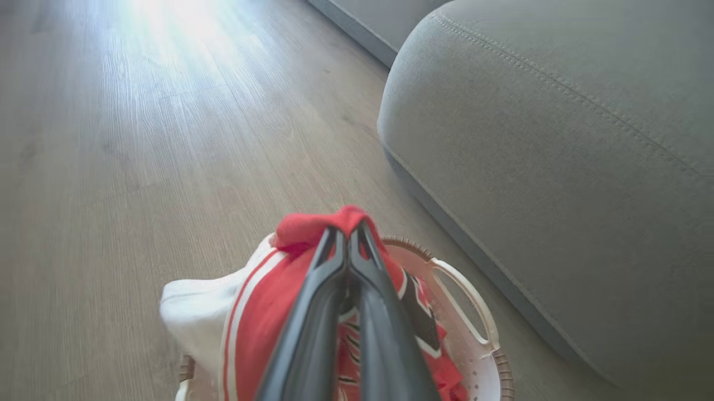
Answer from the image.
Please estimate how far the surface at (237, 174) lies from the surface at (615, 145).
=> 60.6 centimeters
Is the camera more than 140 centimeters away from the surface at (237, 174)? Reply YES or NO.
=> NO
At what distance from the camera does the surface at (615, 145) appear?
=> 24.3 centimeters
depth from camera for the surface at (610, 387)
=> 39.8 centimeters
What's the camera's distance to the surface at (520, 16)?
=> 32.5 centimeters
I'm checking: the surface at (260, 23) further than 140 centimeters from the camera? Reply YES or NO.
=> NO
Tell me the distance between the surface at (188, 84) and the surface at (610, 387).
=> 114.9 centimeters
